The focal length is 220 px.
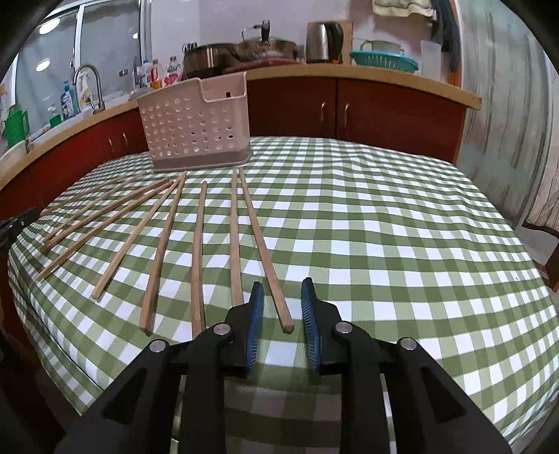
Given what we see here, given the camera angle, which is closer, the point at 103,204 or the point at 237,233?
the point at 237,233

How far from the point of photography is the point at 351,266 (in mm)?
146

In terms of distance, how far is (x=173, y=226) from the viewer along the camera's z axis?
0.639ft

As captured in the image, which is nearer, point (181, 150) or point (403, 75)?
point (181, 150)

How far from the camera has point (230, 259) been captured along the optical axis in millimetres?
151

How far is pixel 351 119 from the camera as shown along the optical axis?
52.1 cm

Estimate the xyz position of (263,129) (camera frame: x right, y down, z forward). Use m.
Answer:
(-0.062, -0.382, 0.697)

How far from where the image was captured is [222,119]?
26.3 centimetres

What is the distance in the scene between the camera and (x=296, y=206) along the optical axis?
0.689 ft

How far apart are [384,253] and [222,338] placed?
0.440 feet

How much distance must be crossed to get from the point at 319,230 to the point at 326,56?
0.78 metres

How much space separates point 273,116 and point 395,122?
15.59 inches

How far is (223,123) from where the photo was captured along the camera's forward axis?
266mm

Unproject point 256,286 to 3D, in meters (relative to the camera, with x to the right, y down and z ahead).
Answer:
(-0.014, 0.028, 0.118)

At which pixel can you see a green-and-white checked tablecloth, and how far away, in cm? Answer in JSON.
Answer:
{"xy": [384, 223], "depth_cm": 18.2}

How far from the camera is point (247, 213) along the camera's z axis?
20.4 cm

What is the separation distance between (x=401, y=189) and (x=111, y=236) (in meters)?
0.35

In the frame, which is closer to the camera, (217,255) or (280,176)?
(217,255)
